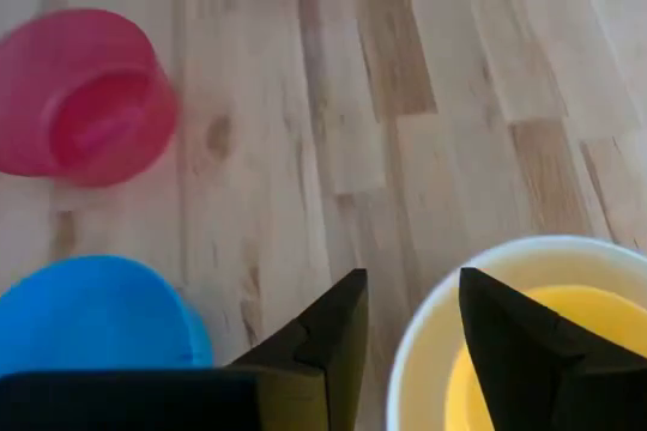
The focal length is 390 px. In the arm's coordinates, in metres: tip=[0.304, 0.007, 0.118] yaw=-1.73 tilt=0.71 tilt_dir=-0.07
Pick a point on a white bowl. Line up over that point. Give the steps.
White bowl: at (411, 329)
Spot straight below the gripper: (418, 312)
Offset right in the picture ≈ -0.004 m
Offset up in the picture ≈ -0.008 m
Picture right, in the arm's axes = (cos(yaw), sin(yaw)) = (cos(-1.73), sin(-1.73)) = (-0.159, -0.987)
Picture up, in the arm's axes = (-sin(yaw), cos(yaw)) = (0.987, -0.159)
Move = offset right × picture right + offset up × picture up = -0.004 × (-0.159, -0.987) + (-0.008) × (0.987, -0.159) = (-0.007, 0.005) m
New position = tip + move = (0.304, 0.007) + (-0.007, 0.005) = (0.297, 0.012) m
Distance to move = √((-0.007)² + 0.005²) = 0.009 m
Lined up to begin with (within 0.02 m)? 0.009 < 0.02, so yes
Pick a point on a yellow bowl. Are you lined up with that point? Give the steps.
Yellow bowl: at (603, 314)
Spot straight below the gripper: (418, 312)
Offset right in the picture ≈ 0.090 m
Offset up in the picture ≈ 0.001 m
Picture right, in the arm's axes = (cos(yaw), sin(yaw)) = (cos(-1.73), sin(-1.73)) = (-0.159, -0.987)
Picture up, in the arm's axes = (-sin(yaw), cos(yaw)) = (0.987, -0.159)
Move = offset right × picture right + offset up × picture up = 0.090 × (-0.159, -0.987) + 0.001 × (0.987, -0.159) = (-0.013, -0.089) m
New position = tip + move = (0.304, 0.007) + (-0.013, -0.089) = (0.291, -0.082) m
Distance to move = √((-0.013)² + (-0.089)²) = 0.090 m
Lined up (within 0.02 m)? 0.090 ≥ 0.02, so no
